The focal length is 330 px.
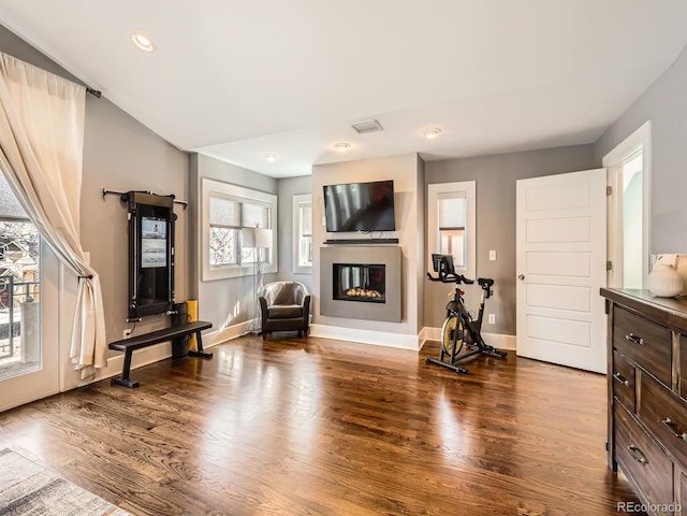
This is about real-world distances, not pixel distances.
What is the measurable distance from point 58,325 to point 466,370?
3776mm

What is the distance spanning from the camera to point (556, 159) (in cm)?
386

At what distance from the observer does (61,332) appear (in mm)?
2895

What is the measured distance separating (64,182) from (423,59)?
3.05 m

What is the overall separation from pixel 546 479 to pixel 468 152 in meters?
3.39

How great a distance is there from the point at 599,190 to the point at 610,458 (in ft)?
8.43

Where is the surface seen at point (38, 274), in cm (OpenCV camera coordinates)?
(-251, 14, 273)

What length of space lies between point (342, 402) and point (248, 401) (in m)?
0.76

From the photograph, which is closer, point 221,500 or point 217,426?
point 221,500

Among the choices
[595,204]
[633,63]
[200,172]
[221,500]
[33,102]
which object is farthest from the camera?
[200,172]

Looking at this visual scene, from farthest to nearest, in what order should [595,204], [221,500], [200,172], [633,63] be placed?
[200,172], [595,204], [633,63], [221,500]

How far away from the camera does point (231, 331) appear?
15.2ft

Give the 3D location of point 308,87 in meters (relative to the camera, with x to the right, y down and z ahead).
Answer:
(-0.28, -1.38, 2.70)

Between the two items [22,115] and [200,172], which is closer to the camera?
[22,115]

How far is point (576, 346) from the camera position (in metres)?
3.45

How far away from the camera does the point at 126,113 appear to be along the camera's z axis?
3.38 m

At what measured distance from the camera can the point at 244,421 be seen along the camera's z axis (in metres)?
2.36

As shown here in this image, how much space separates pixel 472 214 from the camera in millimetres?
4277

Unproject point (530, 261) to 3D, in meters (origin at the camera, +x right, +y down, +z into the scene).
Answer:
(2.11, 0.04, 3.74)

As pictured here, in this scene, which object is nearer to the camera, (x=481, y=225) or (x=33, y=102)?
(x=33, y=102)

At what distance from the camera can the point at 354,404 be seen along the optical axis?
2621 mm

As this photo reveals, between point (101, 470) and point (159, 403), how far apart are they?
0.84 m

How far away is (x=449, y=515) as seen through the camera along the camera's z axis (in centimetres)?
151
